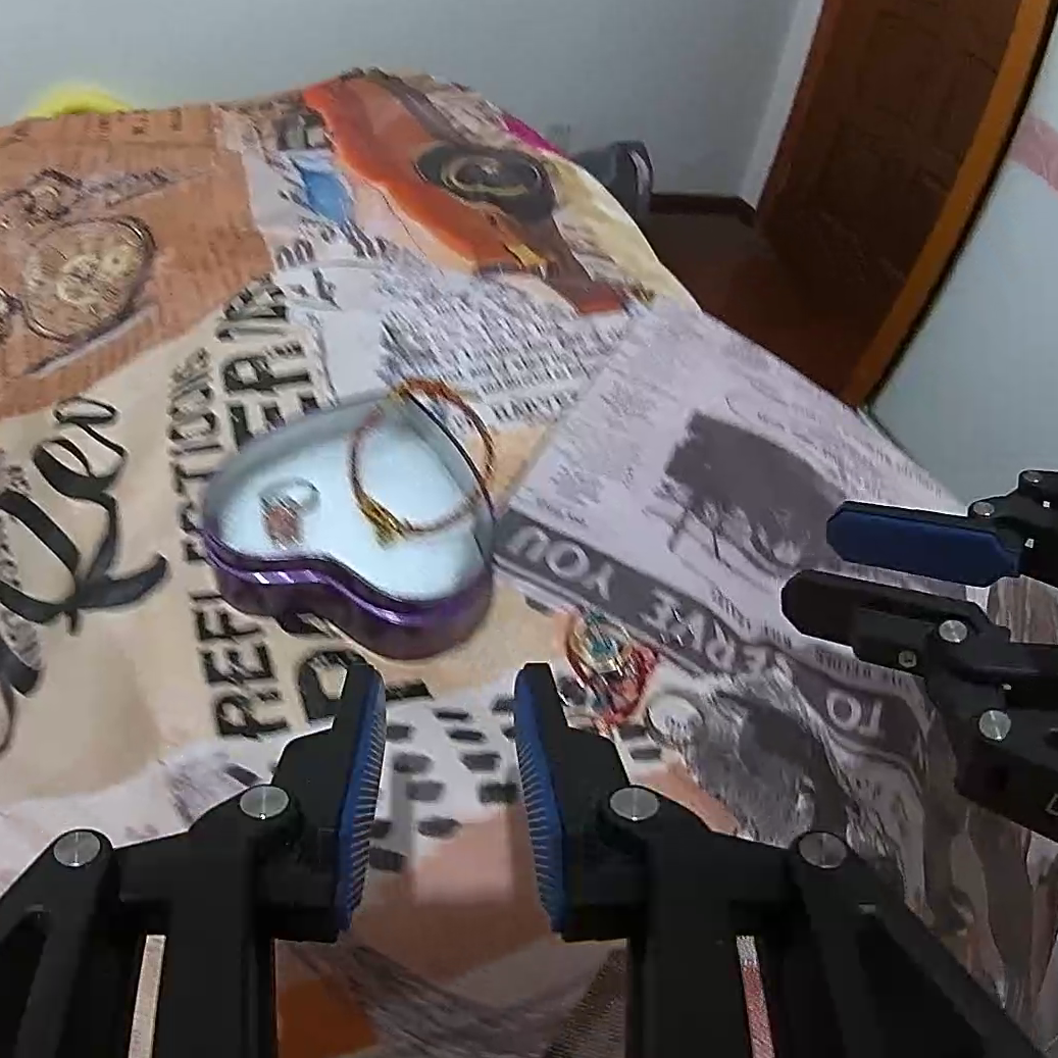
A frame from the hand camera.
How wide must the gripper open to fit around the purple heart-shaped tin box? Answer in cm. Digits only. 9.7
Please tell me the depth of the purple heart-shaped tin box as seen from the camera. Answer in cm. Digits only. 18.7
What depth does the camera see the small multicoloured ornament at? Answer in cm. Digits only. 20.8
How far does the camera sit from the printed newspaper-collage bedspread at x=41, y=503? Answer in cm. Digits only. 24.4
